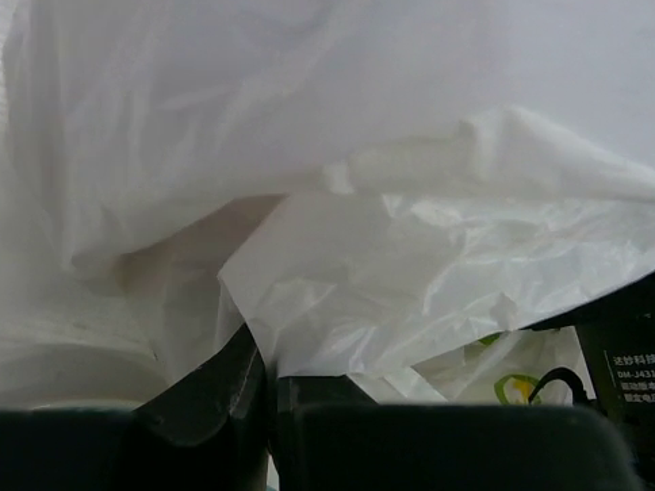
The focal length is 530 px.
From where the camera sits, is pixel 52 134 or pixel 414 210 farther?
pixel 52 134

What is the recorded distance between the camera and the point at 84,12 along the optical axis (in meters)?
0.184

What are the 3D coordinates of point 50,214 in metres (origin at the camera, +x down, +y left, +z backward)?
(-0.011, 0.099, -0.184)

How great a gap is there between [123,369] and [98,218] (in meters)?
0.061

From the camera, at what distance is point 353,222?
0.120 m

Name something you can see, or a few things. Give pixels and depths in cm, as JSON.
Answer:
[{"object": "plastic bag", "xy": [385, 172], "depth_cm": 12.4}]

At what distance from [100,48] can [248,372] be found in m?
0.148

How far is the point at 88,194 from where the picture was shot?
0.189m

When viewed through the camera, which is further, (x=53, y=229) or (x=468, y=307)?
(x=53, y=229)

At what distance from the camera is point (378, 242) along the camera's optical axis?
0.118 m

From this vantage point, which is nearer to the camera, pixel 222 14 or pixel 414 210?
pixel 414 210

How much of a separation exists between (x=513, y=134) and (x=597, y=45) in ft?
0.155

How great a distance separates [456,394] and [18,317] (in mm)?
217

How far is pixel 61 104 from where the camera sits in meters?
0.186

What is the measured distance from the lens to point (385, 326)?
0.113 m

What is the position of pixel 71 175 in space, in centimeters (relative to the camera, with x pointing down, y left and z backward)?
(-2.6, 9.4, -18.8)

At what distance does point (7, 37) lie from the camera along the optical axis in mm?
171

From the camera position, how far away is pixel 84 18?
185 millimetres
